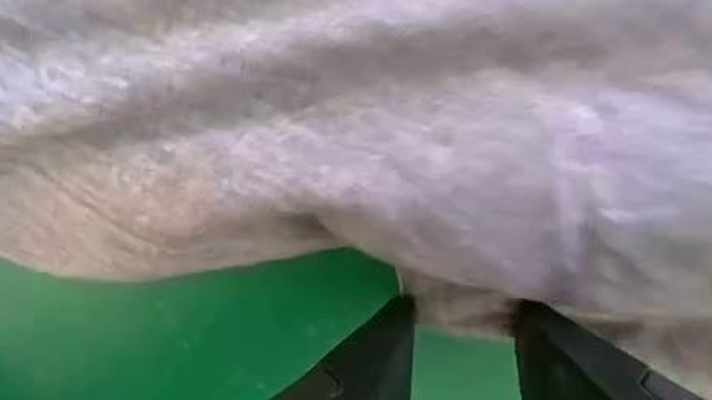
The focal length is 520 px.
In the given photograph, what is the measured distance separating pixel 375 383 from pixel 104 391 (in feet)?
0.325

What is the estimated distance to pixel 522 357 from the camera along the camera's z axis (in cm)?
9.1

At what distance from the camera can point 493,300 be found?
10.4cm

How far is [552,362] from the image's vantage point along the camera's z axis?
0.076 meters

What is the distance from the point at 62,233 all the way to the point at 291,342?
0.055 metres

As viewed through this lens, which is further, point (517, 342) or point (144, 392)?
point (144, 392)

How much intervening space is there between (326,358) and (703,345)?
0.276 feet

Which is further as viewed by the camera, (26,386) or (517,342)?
(26,386)

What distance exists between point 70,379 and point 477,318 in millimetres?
105

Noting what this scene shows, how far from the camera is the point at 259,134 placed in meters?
0.108

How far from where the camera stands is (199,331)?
0.129 metres

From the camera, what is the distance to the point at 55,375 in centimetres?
13.7

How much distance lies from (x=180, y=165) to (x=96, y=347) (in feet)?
0.189

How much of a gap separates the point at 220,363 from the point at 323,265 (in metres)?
0.037

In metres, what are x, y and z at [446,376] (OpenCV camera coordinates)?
(0.022, 0.043, 0.122)

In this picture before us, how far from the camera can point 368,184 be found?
99 mm

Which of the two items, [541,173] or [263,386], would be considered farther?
[263,386]

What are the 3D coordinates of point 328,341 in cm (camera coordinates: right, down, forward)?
(-0.6, 3.4, 12.4)

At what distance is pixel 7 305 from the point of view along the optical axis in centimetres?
13.4

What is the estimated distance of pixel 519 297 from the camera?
0.327ft

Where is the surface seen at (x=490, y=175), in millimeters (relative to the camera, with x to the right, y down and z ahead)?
(24, -4, 94)
